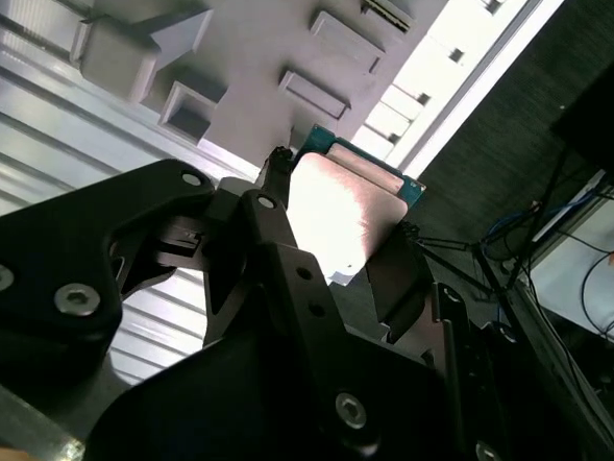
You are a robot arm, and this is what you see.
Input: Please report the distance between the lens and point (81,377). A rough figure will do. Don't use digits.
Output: six centimetres
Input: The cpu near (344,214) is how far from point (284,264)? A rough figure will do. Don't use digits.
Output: six centimetres
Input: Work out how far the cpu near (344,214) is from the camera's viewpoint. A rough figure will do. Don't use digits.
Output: fourteen centimetres
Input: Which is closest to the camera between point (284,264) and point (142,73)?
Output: point (284,264)
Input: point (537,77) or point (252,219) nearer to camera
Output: point (252,219)
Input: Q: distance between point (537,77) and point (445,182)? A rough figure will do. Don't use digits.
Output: thirty-seven centimetres
